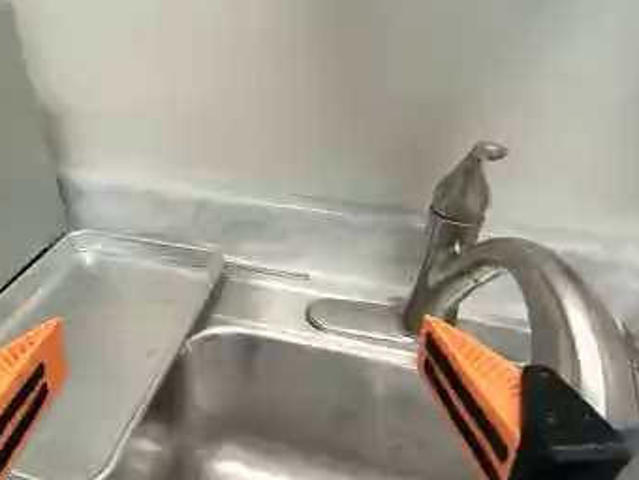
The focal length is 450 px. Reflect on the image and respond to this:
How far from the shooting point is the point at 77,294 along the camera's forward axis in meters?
0.517

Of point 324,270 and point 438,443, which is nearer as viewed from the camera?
point 438,443

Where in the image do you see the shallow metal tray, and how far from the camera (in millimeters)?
(119, 332), 473 millimeters

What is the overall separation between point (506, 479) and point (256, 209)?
18.38 inches

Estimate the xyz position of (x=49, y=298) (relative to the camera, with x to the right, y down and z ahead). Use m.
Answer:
(-0.331, 0.073, 0.505)

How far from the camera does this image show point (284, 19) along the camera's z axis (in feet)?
1.529

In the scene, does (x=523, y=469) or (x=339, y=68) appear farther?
(x=339, y=68)

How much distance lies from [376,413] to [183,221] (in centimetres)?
33.5

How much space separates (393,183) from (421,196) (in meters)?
0.037

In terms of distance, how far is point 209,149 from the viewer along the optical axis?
1.834 ft

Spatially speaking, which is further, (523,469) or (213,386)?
(213,386)

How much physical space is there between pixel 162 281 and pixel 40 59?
1.066ft

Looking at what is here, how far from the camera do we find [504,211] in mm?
561

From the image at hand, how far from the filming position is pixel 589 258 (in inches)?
21.66

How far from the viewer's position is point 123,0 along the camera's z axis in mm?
467

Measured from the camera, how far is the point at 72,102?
541mm

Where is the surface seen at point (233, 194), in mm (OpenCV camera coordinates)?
(-112, -58, 574)

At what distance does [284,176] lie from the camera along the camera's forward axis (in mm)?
567
